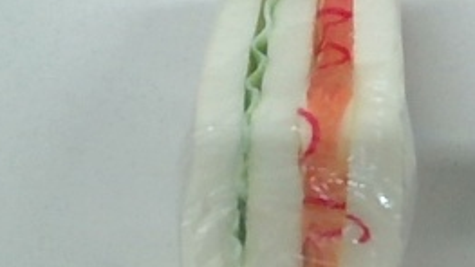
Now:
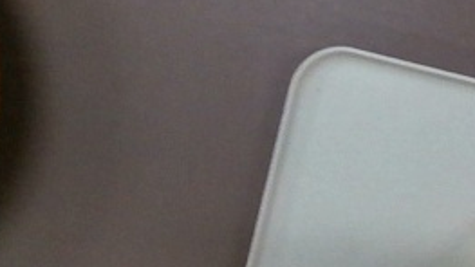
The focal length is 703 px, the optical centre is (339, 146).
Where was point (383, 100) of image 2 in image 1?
out of view
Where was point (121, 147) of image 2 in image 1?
out of view
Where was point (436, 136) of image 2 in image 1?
out of view
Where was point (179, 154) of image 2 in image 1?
out of view
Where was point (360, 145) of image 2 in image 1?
out of view
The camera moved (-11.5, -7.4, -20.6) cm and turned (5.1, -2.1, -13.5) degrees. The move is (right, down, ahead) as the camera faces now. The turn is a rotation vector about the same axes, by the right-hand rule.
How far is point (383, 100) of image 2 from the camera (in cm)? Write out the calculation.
Match in image 1: out of view, so can't triangulate
Depth ≈ 45.7 cm
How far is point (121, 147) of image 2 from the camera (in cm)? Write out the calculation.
Match in image 1: out of view, so can't triangulate
Depth ≈ 47.3 cm
